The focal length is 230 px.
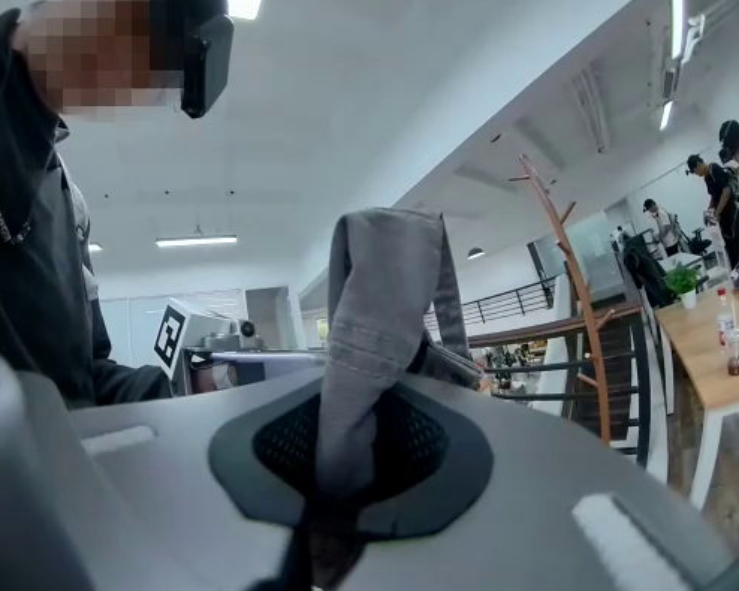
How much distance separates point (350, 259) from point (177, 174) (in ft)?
12.414

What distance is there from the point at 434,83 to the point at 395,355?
1.991 m

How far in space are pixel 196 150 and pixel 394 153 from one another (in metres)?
2.478

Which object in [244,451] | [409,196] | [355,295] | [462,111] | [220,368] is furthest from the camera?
[409,196]

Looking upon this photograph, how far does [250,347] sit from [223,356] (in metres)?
0.038

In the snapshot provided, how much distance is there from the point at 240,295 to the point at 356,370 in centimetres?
448.9

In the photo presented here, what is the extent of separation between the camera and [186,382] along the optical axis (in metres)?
0.184

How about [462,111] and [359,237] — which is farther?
[462,111]

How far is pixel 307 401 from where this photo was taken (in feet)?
0.272

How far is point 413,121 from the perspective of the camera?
144.2 centimetres

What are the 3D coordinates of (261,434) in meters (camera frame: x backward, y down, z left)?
(-0.064, 0.046, 0.033)

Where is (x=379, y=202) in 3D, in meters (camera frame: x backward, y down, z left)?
(-1.912, -0.830, -0.094)

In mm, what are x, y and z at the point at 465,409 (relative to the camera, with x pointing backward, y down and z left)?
(-78, 42, -35)

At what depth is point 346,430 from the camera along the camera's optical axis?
0.088 metres

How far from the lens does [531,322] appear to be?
18.441ft

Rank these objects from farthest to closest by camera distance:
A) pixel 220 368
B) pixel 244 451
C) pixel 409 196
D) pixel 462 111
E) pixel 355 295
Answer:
pixel 409 196
pixel 462 111
pixel 220 368
pixel 355 295
pixel 244 451

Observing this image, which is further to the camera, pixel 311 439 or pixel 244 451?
pixel 311 439

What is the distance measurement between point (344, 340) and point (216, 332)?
0.197m

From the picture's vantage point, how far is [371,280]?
0.086m

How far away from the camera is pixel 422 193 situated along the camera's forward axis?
5.439 feet

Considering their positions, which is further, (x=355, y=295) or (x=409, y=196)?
(x=409, y=196)

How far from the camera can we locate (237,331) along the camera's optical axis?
8.98 inches

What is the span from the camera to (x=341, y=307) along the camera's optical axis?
85 mm
